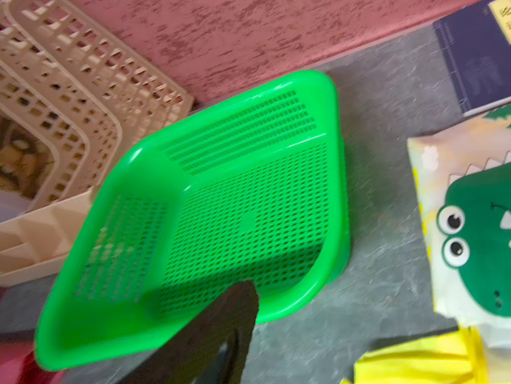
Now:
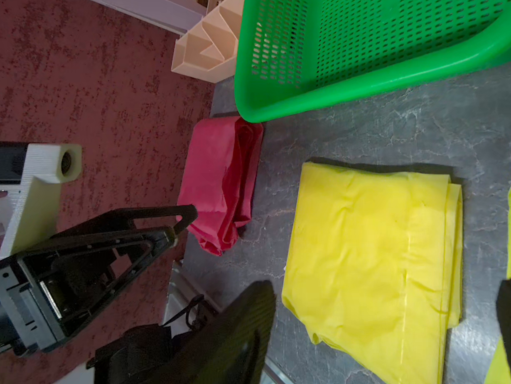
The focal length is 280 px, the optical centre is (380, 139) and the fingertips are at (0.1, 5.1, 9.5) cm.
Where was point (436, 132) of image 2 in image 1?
[278, 349]
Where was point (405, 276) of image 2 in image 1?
out of view
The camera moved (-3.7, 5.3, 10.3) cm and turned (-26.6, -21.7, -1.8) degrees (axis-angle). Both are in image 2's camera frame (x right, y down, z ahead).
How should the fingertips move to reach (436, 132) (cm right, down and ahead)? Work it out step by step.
In image 1: (278, 349)
Lens distortion: small, but non-square pixels can throw off triangulation
Depth: about 28.3 cm
Right of the camera = (x - centre x) * depth / focal length = (436 - 380) * 28.3 / 280 = 5.7 cm
Down from the camera = (y - centre y) * depth / focal length = (132 - 139) * 28.3 / 280 = -0.7 cm
Offset = (right, down, depth) - fingertips = (5.7, -0.7, 28.3) - (0.1, 5.1, 9.5) = (5.6, -5.8, 18.8) cm
Would closing now pinch that exact spot? no
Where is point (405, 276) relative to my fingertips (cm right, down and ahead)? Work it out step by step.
In image 1: out of view, so can't triangulate
Depth: about 26.7 cm
Right of the camera: about 2.4 cm
Down from the camera: about 12.2 cm
Offset = (right, down, depth) - fingertips = (2.4, 12.2, 26.7) - (0.1, 5.1, 9.5) = (2.3, 7.1, 17.2) cm
Would closing now pinch that exact spot? no
